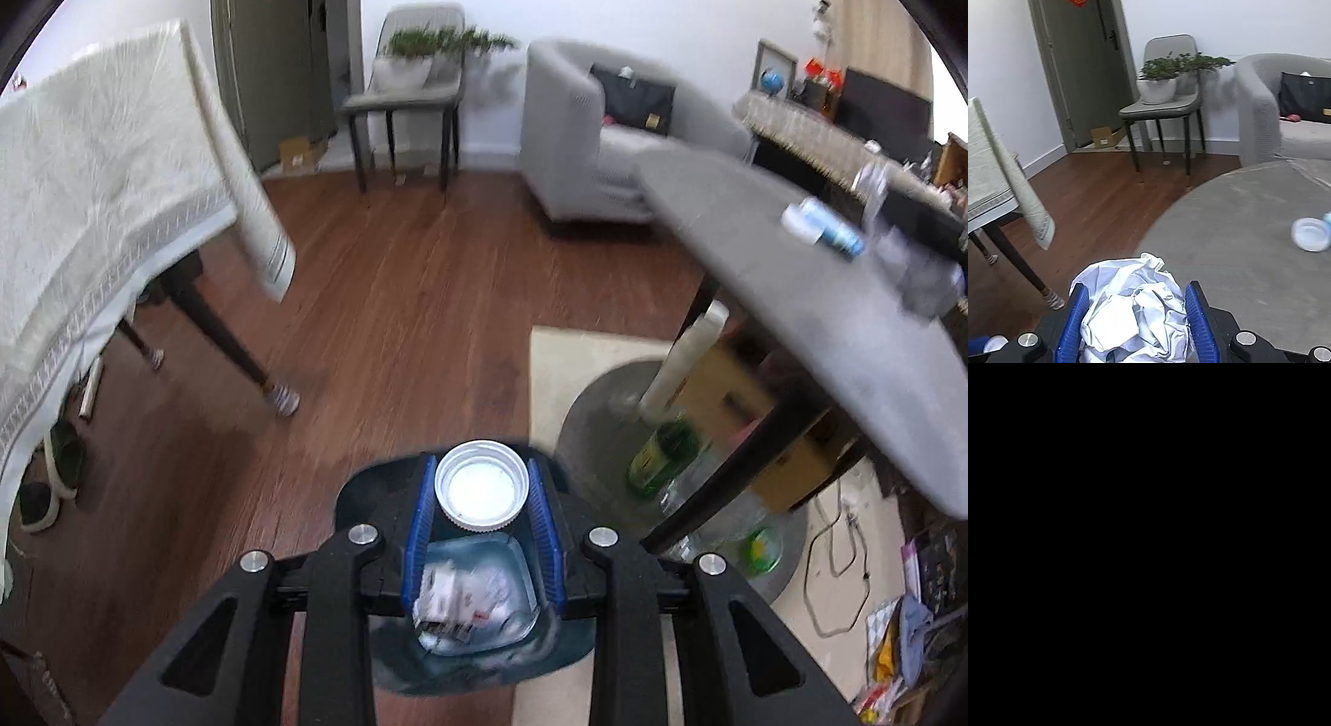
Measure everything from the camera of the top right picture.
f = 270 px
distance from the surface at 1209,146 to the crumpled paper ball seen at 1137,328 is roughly 1.79 meters
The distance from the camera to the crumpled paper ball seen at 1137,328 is 0.08 meters.
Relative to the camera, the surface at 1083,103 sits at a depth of 2.46 meters.
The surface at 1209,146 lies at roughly 1.80 meters from the camera.
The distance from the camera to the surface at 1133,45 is 1.69 meters.
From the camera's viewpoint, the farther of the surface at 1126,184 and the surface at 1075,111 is the surface at 1075,111.
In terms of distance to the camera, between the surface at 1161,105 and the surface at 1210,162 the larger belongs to the surface at 1210,162.
